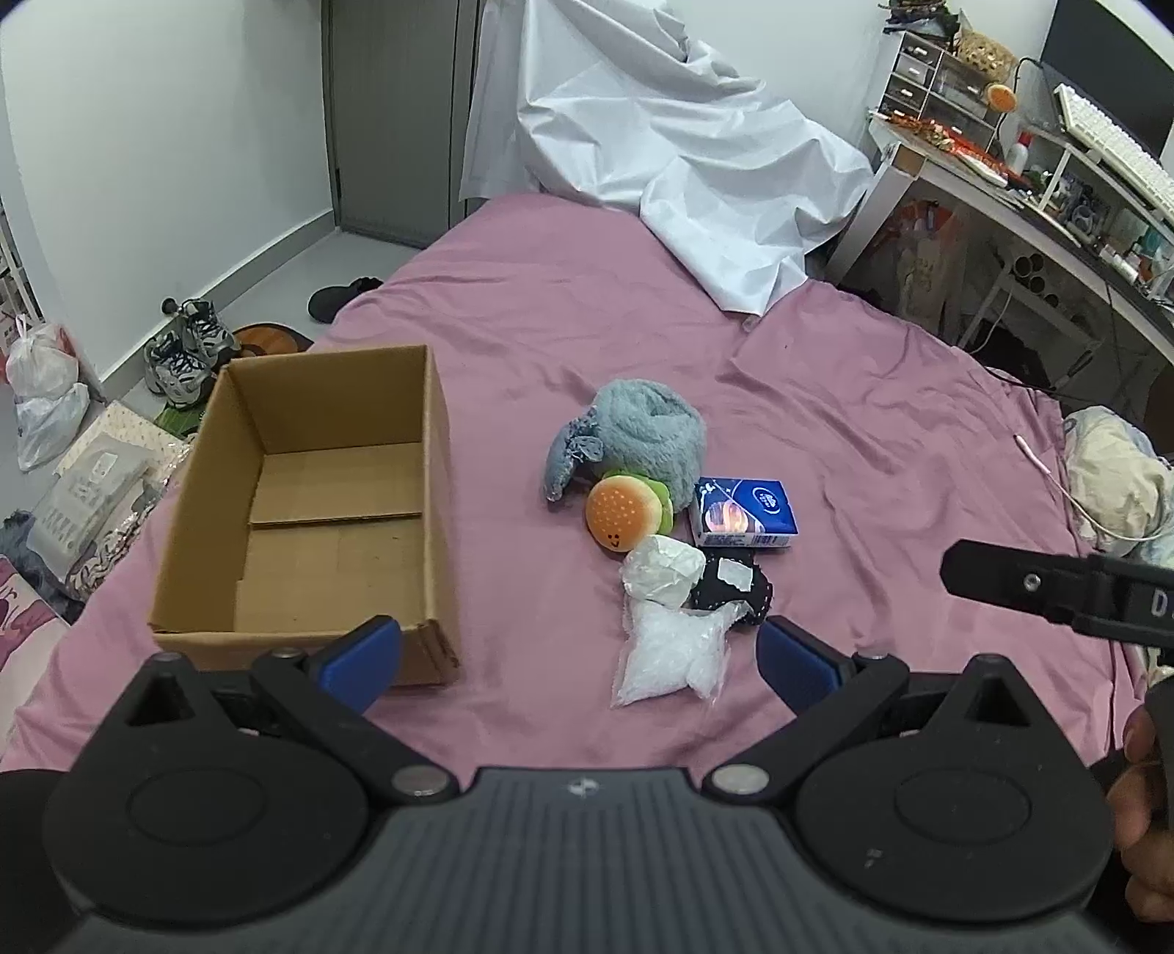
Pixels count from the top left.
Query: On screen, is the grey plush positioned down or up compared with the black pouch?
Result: up
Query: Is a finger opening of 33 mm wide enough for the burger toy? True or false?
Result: false
